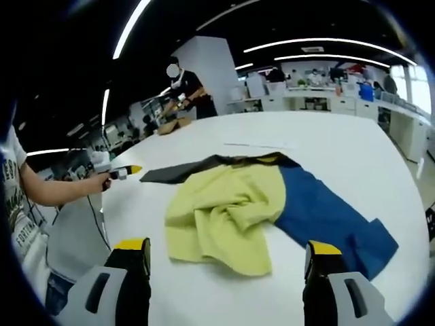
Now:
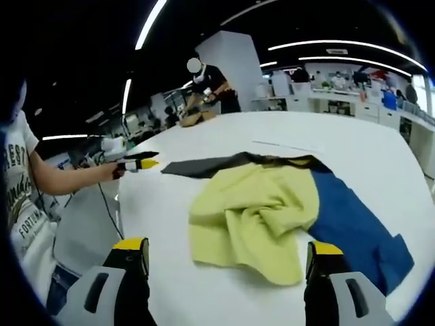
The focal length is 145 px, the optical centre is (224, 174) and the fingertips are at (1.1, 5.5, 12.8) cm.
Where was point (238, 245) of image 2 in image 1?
[206, 241]
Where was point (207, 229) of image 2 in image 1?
[181, 230]
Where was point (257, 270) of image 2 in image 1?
[225, 263]
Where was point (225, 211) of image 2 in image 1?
[195, 211]
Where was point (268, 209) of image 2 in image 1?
[234, 206]
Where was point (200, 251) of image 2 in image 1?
[175, 250]
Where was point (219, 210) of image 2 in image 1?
[189, 211]
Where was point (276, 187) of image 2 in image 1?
[244, 185]
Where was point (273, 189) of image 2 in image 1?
[241, 187]
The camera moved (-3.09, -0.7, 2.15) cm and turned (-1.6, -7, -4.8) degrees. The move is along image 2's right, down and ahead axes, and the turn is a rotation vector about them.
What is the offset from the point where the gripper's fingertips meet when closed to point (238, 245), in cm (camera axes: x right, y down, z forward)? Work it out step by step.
In image 1: (206, 241)
Lens distortion: too large to triangulate
Depth by eye ≈ 18.5 cm
Right of the camera ≈ 1.9 cm
Down from the camera ≈ 10.0 cm
From the fingertips = (right, down, depth) − fingertips = (1.9, 10.0, 18.5) − (1.1, 5.5, 12.8) = (0.8, 4.5, 5.7) cm
Between the fingers? no
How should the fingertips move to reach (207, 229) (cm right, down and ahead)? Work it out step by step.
In image 1: (181, 230)
Lens distortion: too large to triangulate
Depth by eye ≈ 26.3 cm
Right of the camera ≈ -3.3 cm
Down from the camera ≈ 10.7 cm
From the fingertips = (right, down, depth) − fingertips = (-3.3, 10.7, 26.3) − (1.1, 5.5, 12.8) = (-4.4, 5.2, 13.5) cm
Between the fingers? no
